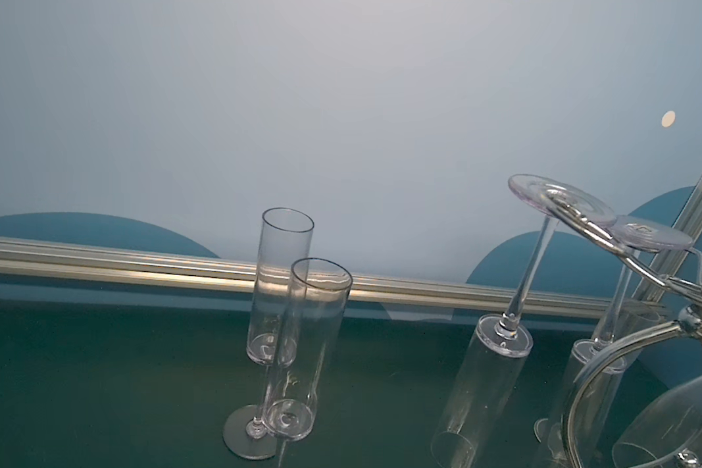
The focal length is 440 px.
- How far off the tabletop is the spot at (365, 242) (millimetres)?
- 120 millimeters
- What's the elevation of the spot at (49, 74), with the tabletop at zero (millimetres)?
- 261 millimeters
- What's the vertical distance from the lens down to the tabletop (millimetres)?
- 396 millimeters
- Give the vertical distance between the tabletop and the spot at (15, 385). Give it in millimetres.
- 0 millimeters
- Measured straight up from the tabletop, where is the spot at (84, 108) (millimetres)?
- 234 millimeters
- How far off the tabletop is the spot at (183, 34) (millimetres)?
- 327 millimeters
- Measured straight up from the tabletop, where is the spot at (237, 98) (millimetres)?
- 276 millimeters
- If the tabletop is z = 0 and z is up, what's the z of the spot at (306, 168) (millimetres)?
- 212 millimeters
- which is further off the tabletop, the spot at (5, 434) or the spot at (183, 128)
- the spot at (183, 128)
